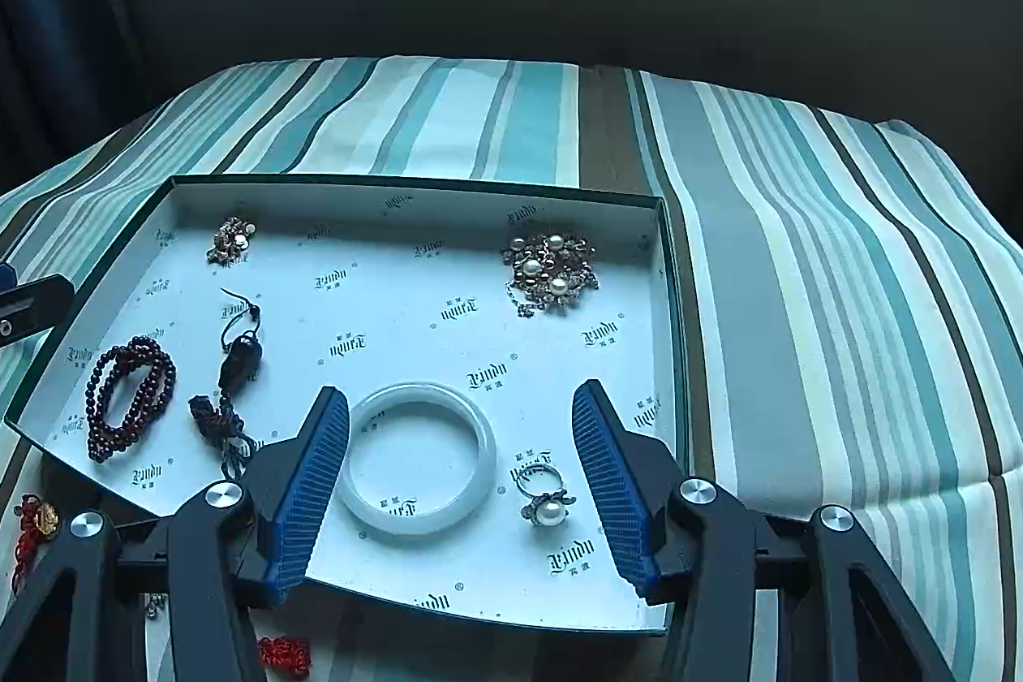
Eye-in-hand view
<question>Quick check: width of the pearl cluster brooch?</question>
<answer>About 4.4 cm.</answer>
<question>Tell which is farther away: the small red knot or the pearl cluster brooch.</question>
<answer>The pearl cluster brooch.</answer>
<question>Distance, the small red knot at (285, 655) to the pearl cluster brooch at (549, 268)?</question>
<answer>About 22.1 cm.</answer>
